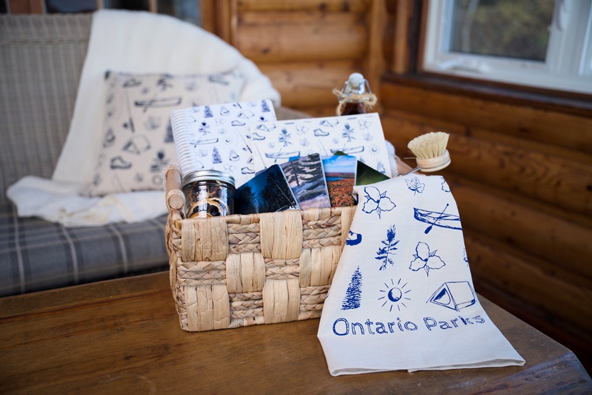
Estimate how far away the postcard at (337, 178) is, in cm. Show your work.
Edges: (339, 155), (339, 207)
Real span ≈ 7.9 cm
Span in the image = 207 − 155 = 52 px
Focal length ≈ 520 px
Depth = focal length × real span / span in the image = 520 × 7.9 / 52 = 79.0 cm
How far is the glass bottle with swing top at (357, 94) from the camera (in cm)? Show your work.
Edges: (334, 94), (374, 94)
Real span ≈ 8.0 cm
Span in the image = 374 − 334 = 40 px
Depth = focal length × real span / span in the image = 520 × 8.0 / 40 = 104.0 cm
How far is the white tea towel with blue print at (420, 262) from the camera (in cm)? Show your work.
Edges: (325, 357), (523, 358)
Real span ≈ 26.7 cm
Span in the image = √((523 − 325)² + (358 − 357)²) = 198 px
Depth = focal length × real span / span in the image = 520 × 26.7 / 198 = 70.1 cm
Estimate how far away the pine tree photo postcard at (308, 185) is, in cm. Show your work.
Edges: (300, 156), (313, 208)
Real span ≈ 8.0 cm
Span in the image = √((313 − 300)² + (208 − 156)²) = 54 px
Depth = focal length × real span / span in the image = 520 × 8.0 / 54 = 77.0 cm
